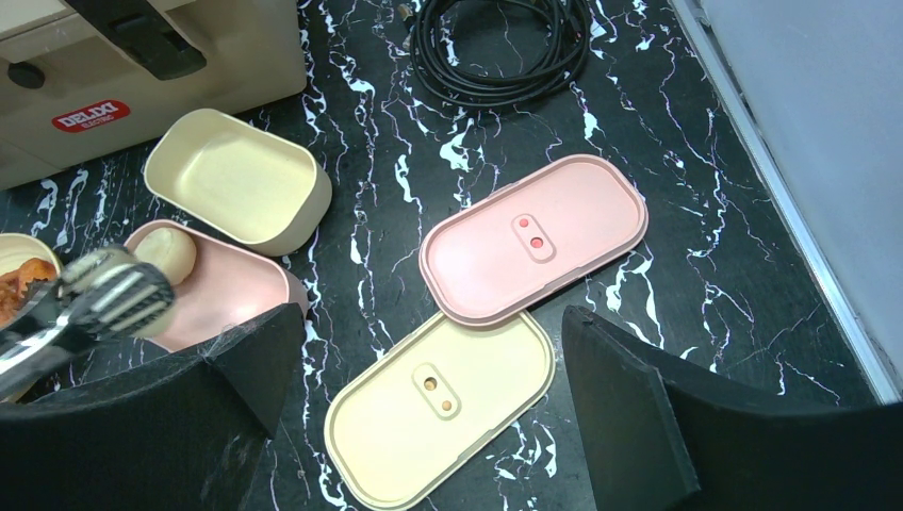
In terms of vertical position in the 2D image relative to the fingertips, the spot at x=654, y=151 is further up.
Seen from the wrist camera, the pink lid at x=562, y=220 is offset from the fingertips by 10.2 cm to the right.
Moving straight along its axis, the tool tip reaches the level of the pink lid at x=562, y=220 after 18.9 cm.
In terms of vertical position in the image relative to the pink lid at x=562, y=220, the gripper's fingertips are further down.
